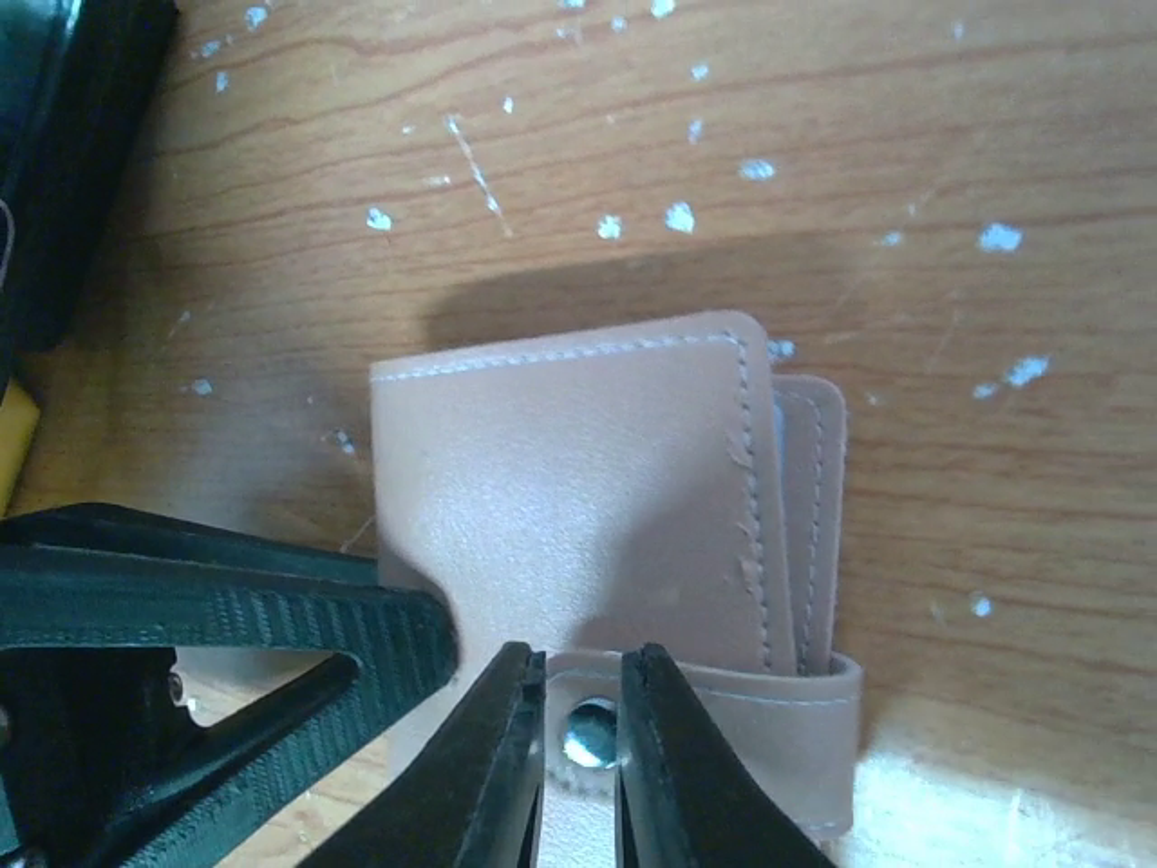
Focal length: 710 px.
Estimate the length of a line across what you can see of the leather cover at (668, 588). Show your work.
Actual size: about 6.1 cm
Edge pixels: (450, 603), (834, 578)
Size in pixels = sqrt((834 - 450)^2 + (603 - 578)^2) = 385 px
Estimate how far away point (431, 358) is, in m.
0.11
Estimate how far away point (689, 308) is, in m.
0.11
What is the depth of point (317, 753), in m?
0.11
